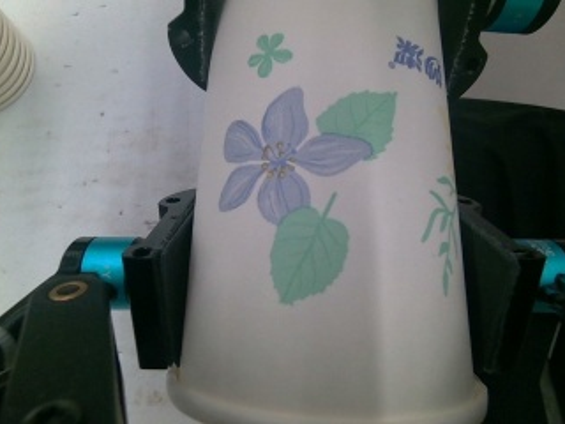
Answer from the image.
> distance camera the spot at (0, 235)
22.6 centimeters.
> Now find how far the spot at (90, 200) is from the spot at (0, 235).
5.6 centimeters.
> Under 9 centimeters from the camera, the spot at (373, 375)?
Yes.
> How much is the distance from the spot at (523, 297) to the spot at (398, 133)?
3.8 centimeters.
